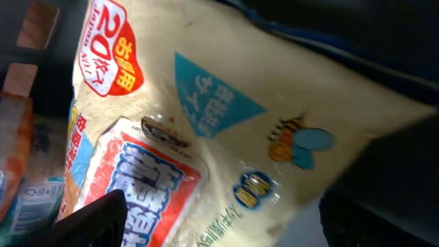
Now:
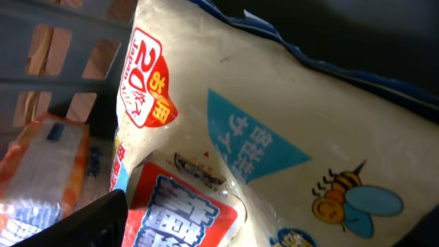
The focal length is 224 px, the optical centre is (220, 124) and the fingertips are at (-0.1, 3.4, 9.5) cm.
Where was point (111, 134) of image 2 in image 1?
[62, 109]
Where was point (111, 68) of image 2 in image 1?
[51, 36]
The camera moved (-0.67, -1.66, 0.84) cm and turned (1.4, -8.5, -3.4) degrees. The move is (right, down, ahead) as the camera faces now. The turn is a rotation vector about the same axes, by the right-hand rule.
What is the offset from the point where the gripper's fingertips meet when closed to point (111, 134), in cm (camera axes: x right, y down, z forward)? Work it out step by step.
In image 1: (62, 109)
Lens distortion: small
Without the rotation = (62, 109) rotated by (-1.4, 8.5, 3.4) degrees = (108, 108)
Parallax in y = 108 - 134 = -26 px
Pixels from centre = 108 - 124 = -16 px
Depth = (focal length · move down - pixels from centre · move ahead) / parallax = (224 · (-1.66) - (-16) · 0.84) / (-26) = (-371.84 - (-13.44)) / (-26) = -358.4 / (-26) = 13.8 cm
Right of the camera = (x - centre x) · depth / focal length = (111 - 220) · 13.8 / 224 = -6.7 cm
Down from the camera = (y - centre y) · depth / focal length = (134 - 124) · 13.8 / 224 = 0.6 cm
Offset = (right, down, depth) - fingertips = (-6.7, 0.6, 13.8) - (-0.1, 3.4, 9.5) = (-6.6, -2.8, 4.3) cm
Would the fingertips close on that exact spot? no
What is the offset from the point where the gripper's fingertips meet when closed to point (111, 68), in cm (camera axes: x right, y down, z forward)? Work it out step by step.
In image 1: (51, 36)
Lens distortion: small
Without the rotation = (51, 36) rotated by (-1.4, 8.5, 3.4) degrees = (104, 42)
Parallax in y = 42 - 68 = -26 px
Pixels from centre = 42 - 124 = -82 px
Depth = (focal length · move down - pixels from centre · move ahead) / parallax = (224 · (-1.66) - (-82) · 0.84) / (-26) = (-371.84 - (-68.88)) / (-26) = -302.96 / (-26) = 11.7 cm
Right of the camera = (x - centre x) · depth / focal length = (111 - 220) · 11.7 / 224 = -5.7 cm
Down from the camera = (y - centre y) · depth / focal length = (68 - 124) · 11.7 / 224 = -2.9 cm
Offset = (right, down, depth) - fingertips = (-5.7, -2.9, 11.7) - (-0.1, 3.4, 9.5) = (-5.6, -6.3, 2.2) cm
Would the fingertips close on that exact spot? no
